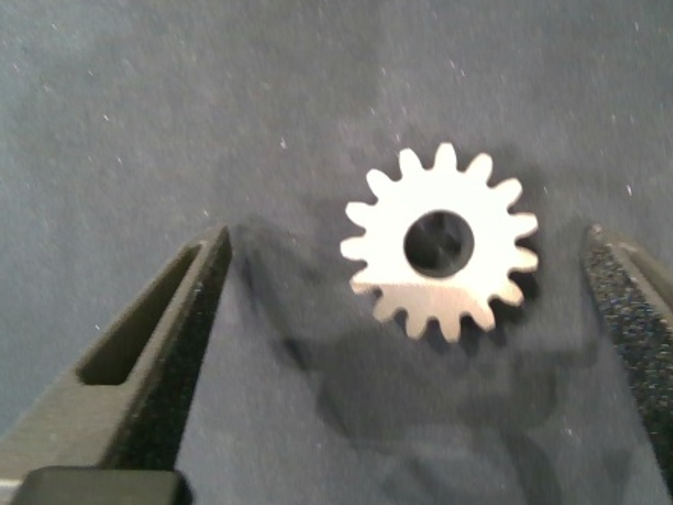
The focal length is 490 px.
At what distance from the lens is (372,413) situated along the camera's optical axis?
0.136m

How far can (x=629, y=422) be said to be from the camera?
0.129m

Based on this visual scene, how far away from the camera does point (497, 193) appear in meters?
0.103

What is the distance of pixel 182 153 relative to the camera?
13.5cm

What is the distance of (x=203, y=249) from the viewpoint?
0.113 metres

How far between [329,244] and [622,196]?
0.254ft

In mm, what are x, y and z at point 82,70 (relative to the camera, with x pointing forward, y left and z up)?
(135, 68, 49)

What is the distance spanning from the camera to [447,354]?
13.2cm

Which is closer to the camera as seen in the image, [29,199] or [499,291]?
[499,291]

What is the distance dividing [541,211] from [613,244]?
0.023 m

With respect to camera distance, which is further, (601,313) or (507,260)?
(601,313)

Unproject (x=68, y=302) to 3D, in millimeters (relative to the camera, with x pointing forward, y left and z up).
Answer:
(143, 75, -14)

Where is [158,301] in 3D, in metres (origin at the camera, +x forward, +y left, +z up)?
(0.099, 0.035, -0.010)

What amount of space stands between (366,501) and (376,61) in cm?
12.1

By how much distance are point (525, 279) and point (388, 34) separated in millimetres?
73

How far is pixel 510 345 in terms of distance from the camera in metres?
0.130

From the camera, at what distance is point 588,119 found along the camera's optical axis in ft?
0.401

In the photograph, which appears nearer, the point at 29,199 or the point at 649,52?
the point at 649,52

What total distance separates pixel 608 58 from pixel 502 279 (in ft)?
0.218

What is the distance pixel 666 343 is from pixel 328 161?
8.7 cm

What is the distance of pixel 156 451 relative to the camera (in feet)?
0.265
